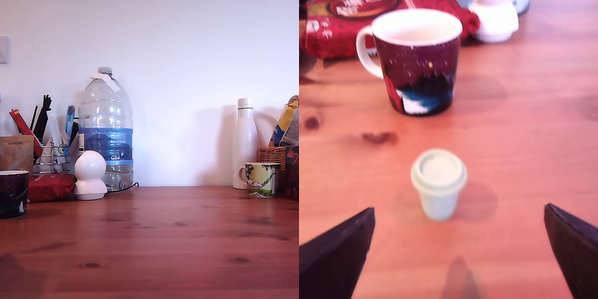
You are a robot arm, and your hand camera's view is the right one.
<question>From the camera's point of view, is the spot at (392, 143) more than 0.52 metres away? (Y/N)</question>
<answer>N.</answer>
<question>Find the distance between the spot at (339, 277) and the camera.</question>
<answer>0.097 metres.</answer>
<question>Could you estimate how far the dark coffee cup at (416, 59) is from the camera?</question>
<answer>0.240 metres.</answer>
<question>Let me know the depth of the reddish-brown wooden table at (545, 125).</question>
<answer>0.287 metres.</answer>
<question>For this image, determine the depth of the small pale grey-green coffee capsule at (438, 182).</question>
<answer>0.174 metres.</answer>
